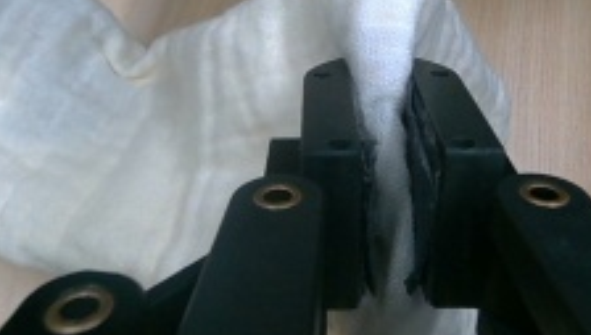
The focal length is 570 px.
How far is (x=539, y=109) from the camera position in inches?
9.12

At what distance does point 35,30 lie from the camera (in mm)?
162

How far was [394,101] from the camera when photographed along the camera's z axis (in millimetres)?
99

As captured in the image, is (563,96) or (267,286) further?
(563,96)

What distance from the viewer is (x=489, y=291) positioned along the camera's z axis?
81 millimetres

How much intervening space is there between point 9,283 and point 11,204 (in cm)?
5.4

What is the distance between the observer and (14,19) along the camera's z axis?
16.0cm

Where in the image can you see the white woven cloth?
[106,130]

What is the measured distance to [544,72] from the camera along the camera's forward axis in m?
0.238

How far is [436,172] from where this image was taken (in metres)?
0.081

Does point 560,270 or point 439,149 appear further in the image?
point 439,149

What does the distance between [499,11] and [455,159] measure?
19.7cm

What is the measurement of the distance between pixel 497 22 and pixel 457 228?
19.2 centimetres

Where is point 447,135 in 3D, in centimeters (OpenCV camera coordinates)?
(2.2, -0.5, 8.1)

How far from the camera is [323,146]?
81mm

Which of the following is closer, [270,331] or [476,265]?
[270,331]

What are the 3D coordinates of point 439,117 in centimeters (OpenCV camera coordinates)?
(2.2, -0.8, 8.6)
